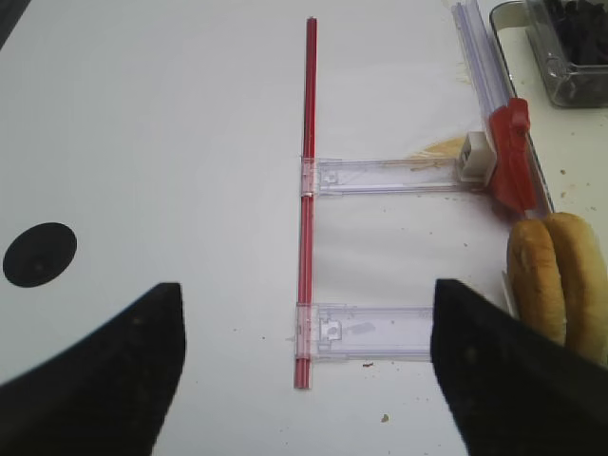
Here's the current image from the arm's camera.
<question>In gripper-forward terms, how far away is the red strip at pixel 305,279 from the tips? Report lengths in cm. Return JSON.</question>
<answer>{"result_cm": 20.8}</answer>
